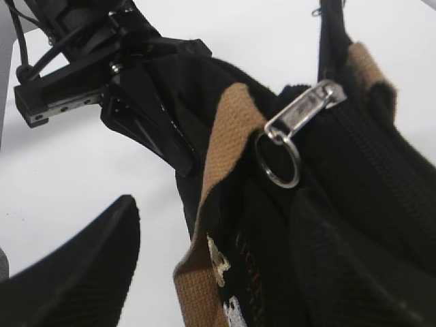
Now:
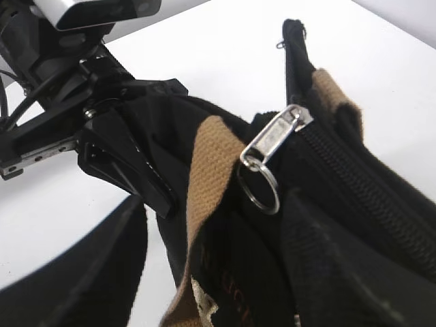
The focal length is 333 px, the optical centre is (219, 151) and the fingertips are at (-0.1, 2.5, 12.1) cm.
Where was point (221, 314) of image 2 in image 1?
[232, 272]
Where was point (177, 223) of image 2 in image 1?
[196, 182]
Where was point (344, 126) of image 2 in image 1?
[377, 106]
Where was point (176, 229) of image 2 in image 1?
[194, 188]
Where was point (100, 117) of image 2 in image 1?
[127, 72]
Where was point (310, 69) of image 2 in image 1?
[346, 42]
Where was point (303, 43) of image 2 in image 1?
[341, 11]
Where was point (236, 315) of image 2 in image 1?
[247, 275]
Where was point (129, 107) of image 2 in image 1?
[155, 65]
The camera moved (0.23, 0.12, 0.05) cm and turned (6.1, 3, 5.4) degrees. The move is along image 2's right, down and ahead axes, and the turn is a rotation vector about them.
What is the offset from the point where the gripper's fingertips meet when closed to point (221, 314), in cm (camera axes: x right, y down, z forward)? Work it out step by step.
Same point in image 1: (232, 272)
Lens distortion: small
Corrected for the turn = (232, 272) rotated by (-6.1, -3, -5.4) degrees = (228, 313)
Shift in x = 228 - 221 = 7 px, too small to triangulate
Depth: about 17.9 cm
Right of the camera = (x - centre x) * depth / focal length = (221 - 219) * 17.9 / 333 = 0.1 cm
Down from the camera = (y - centre y) * depth / focal length = (314 - 151) * 17.9 / 333 = 8.8 cm
From the fingertips = (right, down, depth) - fingertips = (0.1, 8.8, 17.9) - (-0.1, 2.5, 12.1) = (0.2, 6.3, 5.8) cm
Between the fingers? no
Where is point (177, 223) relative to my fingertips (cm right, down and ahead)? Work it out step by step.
Same point in image 1: (196, 182)
Lens distortion: small
Corrected for the turn = (196, 182) rotated by (-6.1, -3, -5.4) degrees = (183, 221)
Shift in x = 183 - 177 = 6 px, too small to triangulate
Depth: about 18.9 cm
Right of the camera = (x - centre x) * depth / focal length = (177 - 219) * 18.9 / 333 = -2.4 cm
Down from the camera = (y - centre y) * depth / focal length = (223 - 151) * 18.9 / 333 = 4.1 cm
From the fingertips = (right, down, depth) - fingertips = (-2.4, 4.1, 18.9) - (-0.1, 2.5, 12.1) = (-2.3, 1.6, 6.8) cm
Between the fingers? no
